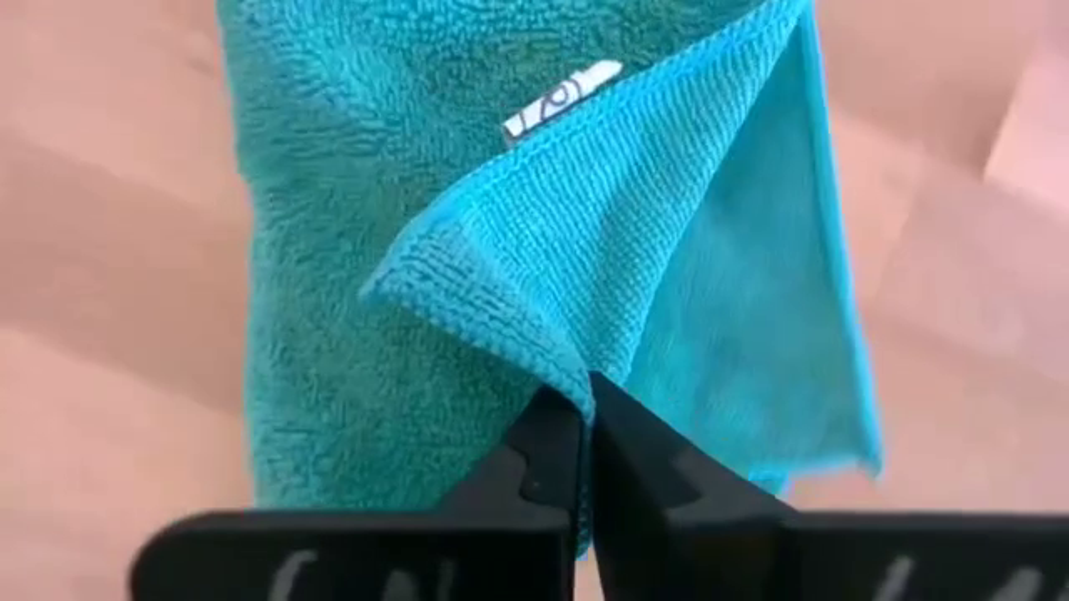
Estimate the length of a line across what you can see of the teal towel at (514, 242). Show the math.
Physical span ≈ 15.2 cm
Opposite edges: (252, 258), (839, 223)
Span in pixels = sqrt((839 - 252)^2 + (258 - 223)^2) = 588 px
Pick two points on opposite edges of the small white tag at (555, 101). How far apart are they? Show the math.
Physical span ≈ 3.1 cm
Opposite edges: (506, 134), (614, 62)
Span in pixels = sqrt((614 - 506)^2 + (134 - 62)^2) = 130 px
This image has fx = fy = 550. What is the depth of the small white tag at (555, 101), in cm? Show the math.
Distance from the camera = focal length * physical span / span in pixels = 550 * 3.1 / 130 = 13.1 cm
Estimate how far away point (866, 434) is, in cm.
14.4
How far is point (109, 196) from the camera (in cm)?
14.5
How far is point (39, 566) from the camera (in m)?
0.144
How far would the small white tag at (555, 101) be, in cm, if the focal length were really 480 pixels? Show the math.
Distance from the camera = focal length * physical span / span in pixels = 480 * 3.1 / 130 = 11.4 cm
